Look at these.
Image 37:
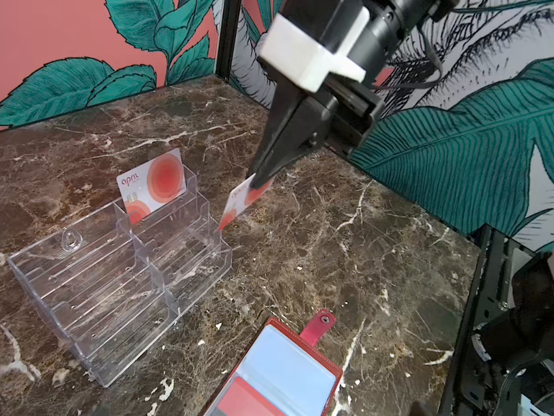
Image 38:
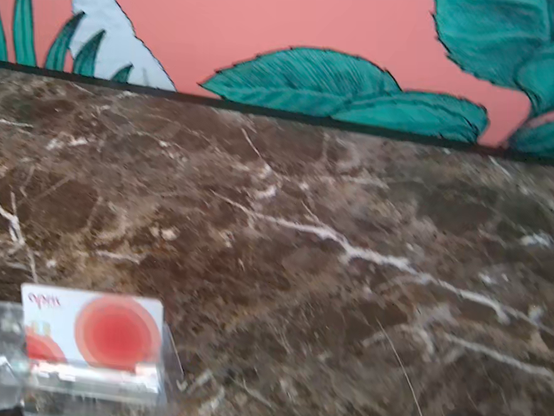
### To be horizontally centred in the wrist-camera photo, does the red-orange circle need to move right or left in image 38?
right

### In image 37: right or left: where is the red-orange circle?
left

